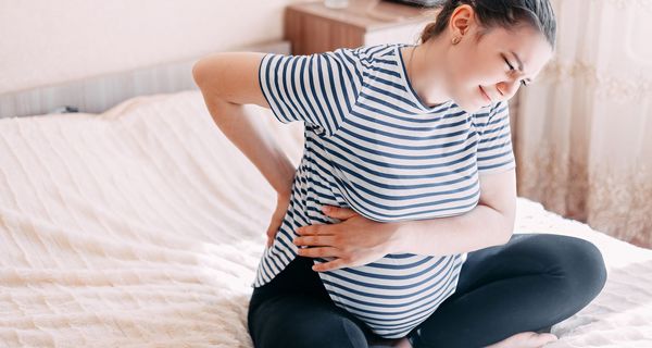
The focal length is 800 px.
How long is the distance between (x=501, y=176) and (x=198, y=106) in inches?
38.9

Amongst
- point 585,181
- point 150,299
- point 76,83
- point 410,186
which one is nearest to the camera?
point 410,186

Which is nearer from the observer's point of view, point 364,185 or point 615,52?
point 364,185

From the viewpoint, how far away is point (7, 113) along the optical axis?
2016 mm

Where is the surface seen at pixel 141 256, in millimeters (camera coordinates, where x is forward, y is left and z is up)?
(1605, 368, -164)

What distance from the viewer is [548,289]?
52.9 inches

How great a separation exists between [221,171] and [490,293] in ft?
2.68

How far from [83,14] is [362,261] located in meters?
1.22

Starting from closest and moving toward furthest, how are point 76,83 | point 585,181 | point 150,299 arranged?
point 150,299 → point 76,83 → point 585,181

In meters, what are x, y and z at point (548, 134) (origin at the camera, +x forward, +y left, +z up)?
(2.55, -0.71, 0.13)

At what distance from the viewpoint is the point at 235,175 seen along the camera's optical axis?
6.38ft

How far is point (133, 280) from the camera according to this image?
1.53 m

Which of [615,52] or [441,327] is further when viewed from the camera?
[615,52]

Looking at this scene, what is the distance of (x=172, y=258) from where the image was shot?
5.27 feet

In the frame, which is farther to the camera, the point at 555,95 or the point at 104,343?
the point at 555,95

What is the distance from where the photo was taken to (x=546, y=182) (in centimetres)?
257

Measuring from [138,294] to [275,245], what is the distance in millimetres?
322

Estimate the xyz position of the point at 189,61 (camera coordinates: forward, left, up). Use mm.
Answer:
(2264, 384, 317)

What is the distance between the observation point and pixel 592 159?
7.80 ft

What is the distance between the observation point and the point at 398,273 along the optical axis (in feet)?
4.11

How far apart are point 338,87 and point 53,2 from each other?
3.77ft

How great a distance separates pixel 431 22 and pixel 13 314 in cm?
87

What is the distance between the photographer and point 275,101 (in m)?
1.17
